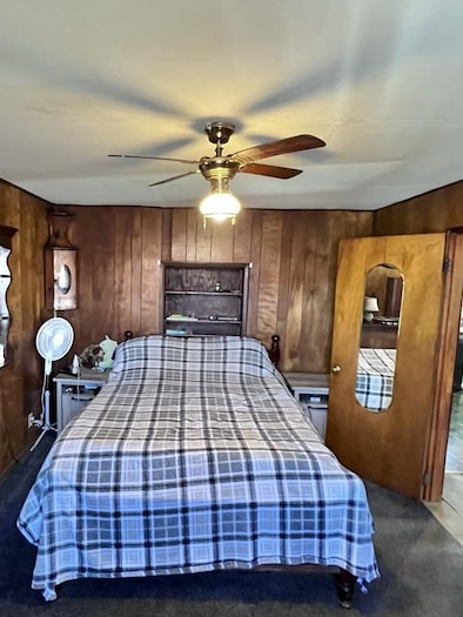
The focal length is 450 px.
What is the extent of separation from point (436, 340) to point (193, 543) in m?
2.12

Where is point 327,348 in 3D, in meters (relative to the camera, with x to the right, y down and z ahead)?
(0.90, 0.39, 4.43)

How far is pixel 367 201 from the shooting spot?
393 cm

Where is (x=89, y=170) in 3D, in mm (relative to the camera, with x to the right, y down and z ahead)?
(-921, -882, 2821)

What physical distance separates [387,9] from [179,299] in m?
3.47

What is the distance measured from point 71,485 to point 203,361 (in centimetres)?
195

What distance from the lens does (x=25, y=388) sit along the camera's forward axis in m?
3.63

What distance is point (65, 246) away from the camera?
3996 mm

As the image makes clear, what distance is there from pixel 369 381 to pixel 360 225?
154 cm

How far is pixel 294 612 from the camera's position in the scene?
2146 millimetres

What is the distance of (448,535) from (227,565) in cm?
157

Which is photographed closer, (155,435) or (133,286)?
(155,435)

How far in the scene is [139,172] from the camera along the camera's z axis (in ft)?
9.38

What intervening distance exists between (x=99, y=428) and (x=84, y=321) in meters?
1.97

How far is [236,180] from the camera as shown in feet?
10.2

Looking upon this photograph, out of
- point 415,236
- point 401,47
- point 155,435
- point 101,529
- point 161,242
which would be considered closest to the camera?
point 401,47

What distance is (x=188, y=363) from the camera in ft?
12.6

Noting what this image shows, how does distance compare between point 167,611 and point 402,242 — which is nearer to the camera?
point 167,611

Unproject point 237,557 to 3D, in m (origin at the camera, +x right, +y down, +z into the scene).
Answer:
(0.02, 1.23, 2.16)

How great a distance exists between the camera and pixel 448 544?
111 inches

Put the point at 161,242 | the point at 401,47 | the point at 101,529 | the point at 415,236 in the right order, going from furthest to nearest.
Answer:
1. the point at 161,242
2. the point at 415,236
3. the point at 101,529
4. the point at 401,47

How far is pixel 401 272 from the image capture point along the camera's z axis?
3.46m

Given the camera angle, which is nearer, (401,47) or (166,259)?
(401,47)
